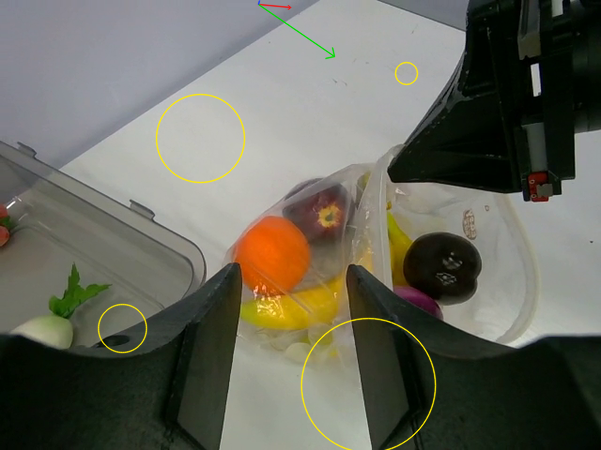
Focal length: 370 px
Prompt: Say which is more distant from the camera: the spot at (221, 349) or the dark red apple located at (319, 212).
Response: dark red apple located at (319, 212)

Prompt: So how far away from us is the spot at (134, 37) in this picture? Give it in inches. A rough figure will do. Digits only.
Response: 21

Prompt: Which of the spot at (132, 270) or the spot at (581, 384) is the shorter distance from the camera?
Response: spot at (581, 384)

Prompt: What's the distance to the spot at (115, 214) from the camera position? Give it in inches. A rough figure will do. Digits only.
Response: 15

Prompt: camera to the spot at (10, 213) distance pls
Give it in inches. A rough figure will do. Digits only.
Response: 20

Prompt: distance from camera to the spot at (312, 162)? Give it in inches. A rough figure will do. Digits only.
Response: 20

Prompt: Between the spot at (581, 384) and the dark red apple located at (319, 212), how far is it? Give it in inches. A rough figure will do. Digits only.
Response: 13

